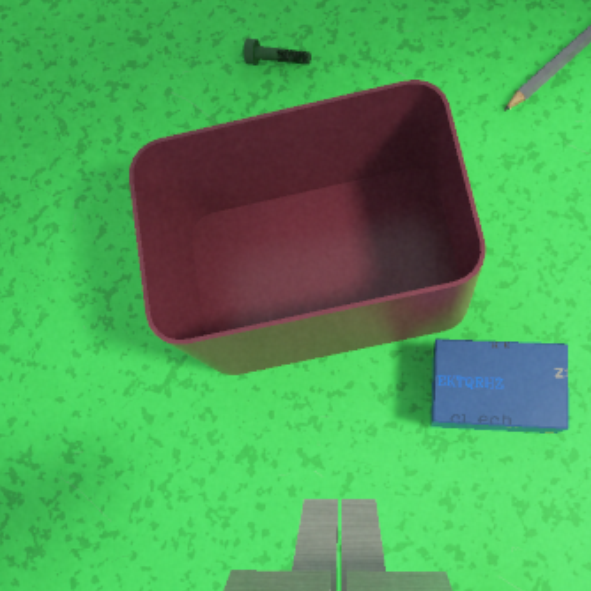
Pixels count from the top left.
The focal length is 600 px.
Input: What would it take, sideways and vertically, for the arm to point at the pencil at x=567, y=53?
Output: 13.8 cm right / 19.6 cm up
Input: Please find the distance between the bin at x=308, y=229 and the gripper's fingertips.
Output: 24.0 cm
Input: What two moves in the plane normal to the approach direction would put the TCP in line with the box at x=499, y=386?
Output: 8.1 cm right / 0.7 cm up
Input: Say whether the surface at x=528, y=549 is less than 50 cm from the pincer tips.
Output: yes
Input: How far laterally do the gripper fingers have to travel to be aligned with the bolt at x=273, y=53?
Output: 4.3 cm left
Input: In the gripper's camera frame: up or down to point at the bolt at x=273, y=53?
Output: up
